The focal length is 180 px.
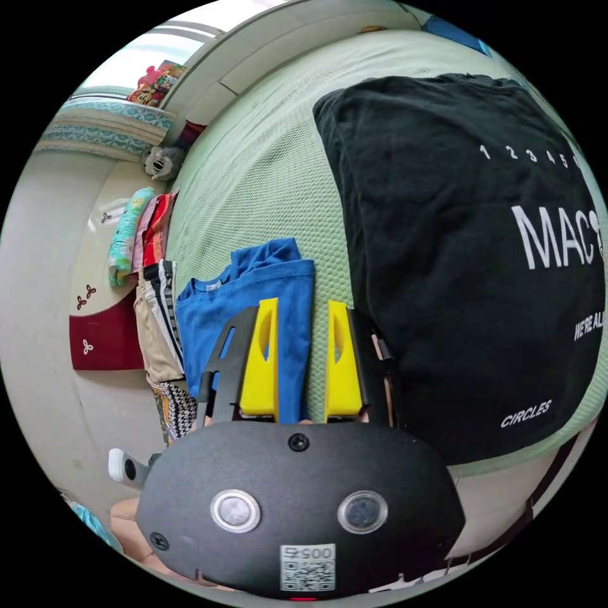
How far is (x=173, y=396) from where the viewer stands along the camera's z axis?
66.7 cm

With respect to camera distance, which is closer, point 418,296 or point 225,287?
point 418,296

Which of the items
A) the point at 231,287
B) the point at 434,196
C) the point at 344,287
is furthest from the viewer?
the point at 231,287

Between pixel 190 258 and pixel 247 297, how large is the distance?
0.32m

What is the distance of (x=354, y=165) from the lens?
0.331 feet

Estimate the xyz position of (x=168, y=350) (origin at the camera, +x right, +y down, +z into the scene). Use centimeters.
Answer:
(-42.4, 12.8, 43.7)

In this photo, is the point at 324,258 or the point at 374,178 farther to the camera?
the point at 324,258

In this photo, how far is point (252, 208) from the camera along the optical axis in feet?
0.93

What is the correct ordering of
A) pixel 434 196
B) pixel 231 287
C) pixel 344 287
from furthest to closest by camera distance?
pixel 231 287 → pixel 344 287 → pixel 434 196

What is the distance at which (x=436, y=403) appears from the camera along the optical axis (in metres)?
0.08

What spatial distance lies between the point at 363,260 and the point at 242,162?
0.41 m

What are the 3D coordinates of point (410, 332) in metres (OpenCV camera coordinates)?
(0.061, 0.014, 0.093)

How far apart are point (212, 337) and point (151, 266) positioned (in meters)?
0.40

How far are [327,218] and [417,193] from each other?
123mm

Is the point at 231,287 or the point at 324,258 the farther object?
the point at 231,287

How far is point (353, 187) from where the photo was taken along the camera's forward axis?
0.12 m

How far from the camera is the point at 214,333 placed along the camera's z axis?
1.102 ft

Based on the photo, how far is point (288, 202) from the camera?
0.752ft

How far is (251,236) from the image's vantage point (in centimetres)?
27.8

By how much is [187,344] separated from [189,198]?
58.5 centimetres

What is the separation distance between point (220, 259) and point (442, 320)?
1.233ft

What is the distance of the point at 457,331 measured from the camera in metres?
0.08

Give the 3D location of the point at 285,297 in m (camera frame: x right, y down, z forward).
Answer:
(-0.026, -0.014, 0.211)
